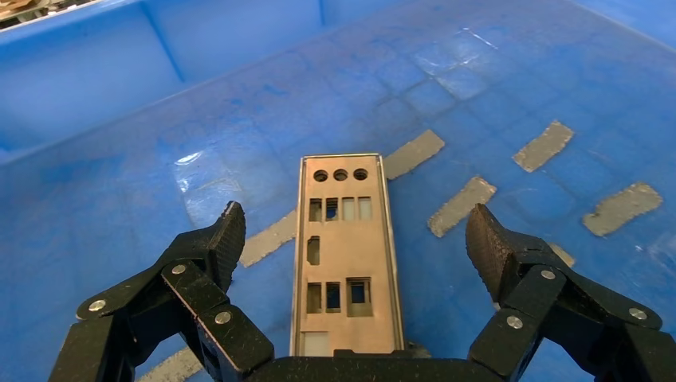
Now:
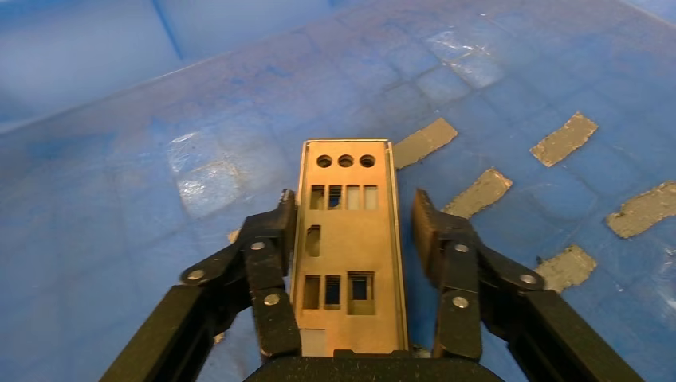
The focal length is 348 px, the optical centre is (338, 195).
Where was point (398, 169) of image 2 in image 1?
[391, 180]
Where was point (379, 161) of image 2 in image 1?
[372, 174]
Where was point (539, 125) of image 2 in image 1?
[520, 133]
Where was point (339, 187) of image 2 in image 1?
[335, 200]
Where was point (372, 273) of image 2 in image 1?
[369, 278]
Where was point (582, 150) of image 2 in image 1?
[560, 155]
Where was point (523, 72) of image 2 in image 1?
[504, 83]
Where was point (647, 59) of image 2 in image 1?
[618, 67]
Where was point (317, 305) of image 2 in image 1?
[320, 310]
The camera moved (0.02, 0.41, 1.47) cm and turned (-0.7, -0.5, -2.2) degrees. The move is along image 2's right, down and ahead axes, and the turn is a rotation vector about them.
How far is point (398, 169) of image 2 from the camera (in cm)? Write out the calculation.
Same point in image 1: (391, 180)
Lens distortion: small
With the camera's turn undone = (391, 180) rotated by (0.7, 0.5, 2.2) degrees = (395, 178)
Disparity in y = 178 - 169 = 9 px, too small to triangulate
Depth by eye: about 19.9 cm
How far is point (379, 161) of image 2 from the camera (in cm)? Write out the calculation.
Same point in image 1: (372, 174)
Lens distortion: small
With the camera's turn undone = (372, 174) rotated by (0.7, 0.5, 2.2) degrees = (376, 171)
Disparity in y = 171 - 161 = 10 px
Pixels from centre = 171 - 195 = -24 px
Depth = (focal length * move down - pixels from centre * move ahead) / disparity = (348 * 0.41 - (-24) * 1.47) / 10 = (142.68 - (-35.28)) / 10 = 177.96 / 10 = 17.8 cm
